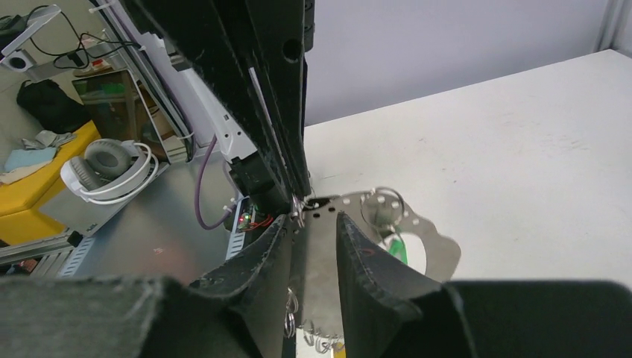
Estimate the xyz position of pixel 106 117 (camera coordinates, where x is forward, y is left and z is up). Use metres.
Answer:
(0.836, 0.551, 0.168)

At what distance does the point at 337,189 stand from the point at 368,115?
0.242 m

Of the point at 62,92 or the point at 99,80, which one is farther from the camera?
the point at 62,92

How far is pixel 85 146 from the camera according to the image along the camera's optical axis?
2254 millimetres

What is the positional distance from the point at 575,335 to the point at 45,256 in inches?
35.98

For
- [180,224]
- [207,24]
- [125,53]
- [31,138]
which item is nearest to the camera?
[207,24]

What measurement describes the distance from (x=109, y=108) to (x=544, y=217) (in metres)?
0.950

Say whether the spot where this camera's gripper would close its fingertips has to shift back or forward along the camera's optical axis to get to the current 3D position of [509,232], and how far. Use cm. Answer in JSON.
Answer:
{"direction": "forward", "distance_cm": 28.4}

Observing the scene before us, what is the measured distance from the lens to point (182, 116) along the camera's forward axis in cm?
80.4

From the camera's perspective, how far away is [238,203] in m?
0.641

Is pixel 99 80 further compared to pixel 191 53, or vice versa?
pixel 99 80

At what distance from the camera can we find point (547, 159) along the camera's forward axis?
50.6 cm

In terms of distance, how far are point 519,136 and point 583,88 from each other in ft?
0.617

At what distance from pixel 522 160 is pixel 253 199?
0.452m

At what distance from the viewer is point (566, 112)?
0.570m

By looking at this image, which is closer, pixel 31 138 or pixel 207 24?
pixel 207 24

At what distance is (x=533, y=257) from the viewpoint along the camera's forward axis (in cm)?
39.9

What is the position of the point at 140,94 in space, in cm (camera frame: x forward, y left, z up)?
(72.5, 40.0, 19.8)

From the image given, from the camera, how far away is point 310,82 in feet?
2.511

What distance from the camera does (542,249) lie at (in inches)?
15.86

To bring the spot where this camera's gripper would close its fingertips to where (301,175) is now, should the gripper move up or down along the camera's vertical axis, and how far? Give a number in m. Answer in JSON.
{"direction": "up", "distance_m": 0.021}

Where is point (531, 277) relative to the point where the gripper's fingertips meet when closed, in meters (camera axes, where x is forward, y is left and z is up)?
(0.232, -0.259, -0.097)

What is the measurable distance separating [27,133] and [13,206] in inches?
33.41

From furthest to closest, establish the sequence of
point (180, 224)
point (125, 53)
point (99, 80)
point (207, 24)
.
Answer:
point (99, 80) > point (125, 53) > point (180, 224) > point (207, 24)

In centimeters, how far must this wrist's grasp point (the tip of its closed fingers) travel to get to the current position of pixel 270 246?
4.9

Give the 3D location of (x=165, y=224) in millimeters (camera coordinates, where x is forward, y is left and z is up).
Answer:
(656, 310, -88)

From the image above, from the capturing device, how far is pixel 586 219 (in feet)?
1.363
